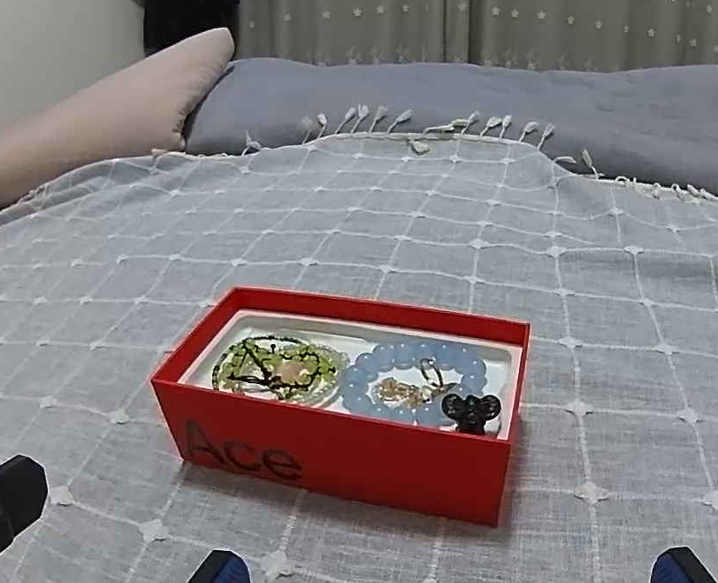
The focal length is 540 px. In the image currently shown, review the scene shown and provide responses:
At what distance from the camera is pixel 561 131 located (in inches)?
28.07

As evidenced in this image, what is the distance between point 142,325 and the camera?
41.7 cm

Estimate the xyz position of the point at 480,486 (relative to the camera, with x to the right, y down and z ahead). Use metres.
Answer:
(0.052, 0.084, 0.216)

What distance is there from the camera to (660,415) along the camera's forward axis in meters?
0.28

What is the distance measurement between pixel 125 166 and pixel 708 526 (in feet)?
2.91

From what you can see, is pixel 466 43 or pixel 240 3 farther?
pixel 240 3

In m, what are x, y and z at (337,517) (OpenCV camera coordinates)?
(-0.012, 0.107, 0.241)

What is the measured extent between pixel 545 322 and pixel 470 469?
191 mm

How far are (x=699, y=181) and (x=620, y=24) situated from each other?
5.493 feet

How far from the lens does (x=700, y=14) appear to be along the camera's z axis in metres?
1.74

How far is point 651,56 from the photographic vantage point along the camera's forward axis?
189.7cm

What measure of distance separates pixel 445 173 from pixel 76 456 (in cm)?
55.7

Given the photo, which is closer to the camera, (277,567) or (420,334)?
(277,567)

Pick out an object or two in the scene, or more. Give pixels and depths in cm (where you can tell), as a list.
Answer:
- red box [345, 460]: 23.5 cm
- green bead bracelet [275, 365]
- pale blue bead bracelet [414, 383]

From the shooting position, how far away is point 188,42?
3.426ft

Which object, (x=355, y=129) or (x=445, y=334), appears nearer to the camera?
(x=445, y=334)

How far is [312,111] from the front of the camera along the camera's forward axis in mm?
841

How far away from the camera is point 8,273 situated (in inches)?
22.24
